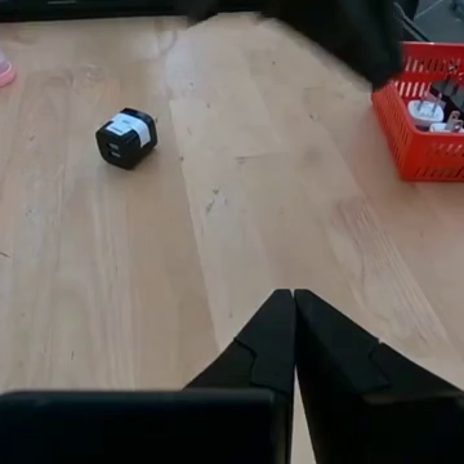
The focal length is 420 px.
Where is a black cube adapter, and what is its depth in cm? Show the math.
Pixel: (126, 134)
Endpoints: (105, 159), (149, 116)
Apparent span = √((149 - 105)² + (159 - 116)²) = 62 px
True span ≈ 5.0 cm
Distance = focal length · true span / apparent span = 420 · 5.0 / 62 = 33.9 cm
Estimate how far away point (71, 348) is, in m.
0.239
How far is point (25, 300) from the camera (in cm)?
25.8
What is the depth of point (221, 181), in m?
0.340
